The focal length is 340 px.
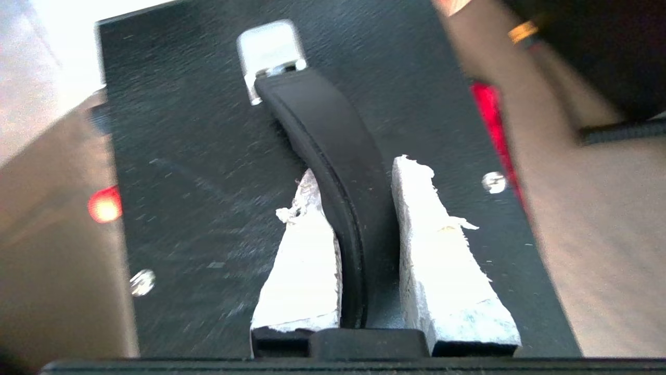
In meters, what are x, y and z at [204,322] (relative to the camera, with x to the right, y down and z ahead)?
(-0.043, 0.044, 0.112)

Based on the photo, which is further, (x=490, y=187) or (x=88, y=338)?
(x=88, y=338)

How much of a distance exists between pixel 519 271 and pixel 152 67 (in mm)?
162

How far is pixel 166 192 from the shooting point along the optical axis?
123 millimetres

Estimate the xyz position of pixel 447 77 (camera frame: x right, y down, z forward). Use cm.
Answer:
(4.8, -4.7, 14.1)

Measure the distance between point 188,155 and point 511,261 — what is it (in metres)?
0.12

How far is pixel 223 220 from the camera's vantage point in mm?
121

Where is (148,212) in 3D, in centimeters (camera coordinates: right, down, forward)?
(-6.7, 0.8, 12.1)

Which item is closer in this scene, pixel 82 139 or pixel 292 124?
pixel 292 124

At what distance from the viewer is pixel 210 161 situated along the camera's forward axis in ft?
0.42

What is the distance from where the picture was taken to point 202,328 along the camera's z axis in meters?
0.11

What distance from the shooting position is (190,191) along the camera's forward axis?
4.86 inches

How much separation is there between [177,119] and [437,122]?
0.10 meters

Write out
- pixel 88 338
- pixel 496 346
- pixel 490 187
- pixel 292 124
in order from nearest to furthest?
pixel 496 346, pixel 292 124, pixel 490 187, pixel 88 338

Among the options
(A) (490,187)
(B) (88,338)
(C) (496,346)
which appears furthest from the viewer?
(B) (88,338)

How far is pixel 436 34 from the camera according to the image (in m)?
0.15

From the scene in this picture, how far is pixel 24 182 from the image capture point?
1.649 ft

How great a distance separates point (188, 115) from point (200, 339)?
0.08 meters

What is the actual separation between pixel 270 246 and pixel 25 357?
58.1 cm

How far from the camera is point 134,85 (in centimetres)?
13.5

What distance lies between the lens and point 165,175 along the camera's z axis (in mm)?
125

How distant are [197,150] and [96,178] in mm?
460

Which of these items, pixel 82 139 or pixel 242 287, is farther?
pixel 82 139
